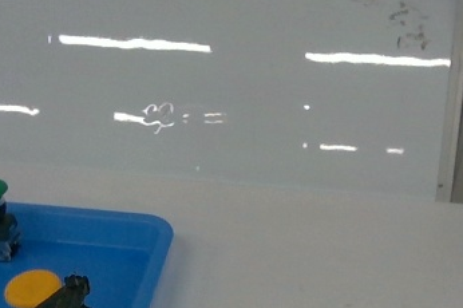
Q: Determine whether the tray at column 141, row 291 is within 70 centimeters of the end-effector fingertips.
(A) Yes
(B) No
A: A
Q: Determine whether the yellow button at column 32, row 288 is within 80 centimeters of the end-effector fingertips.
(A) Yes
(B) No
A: A
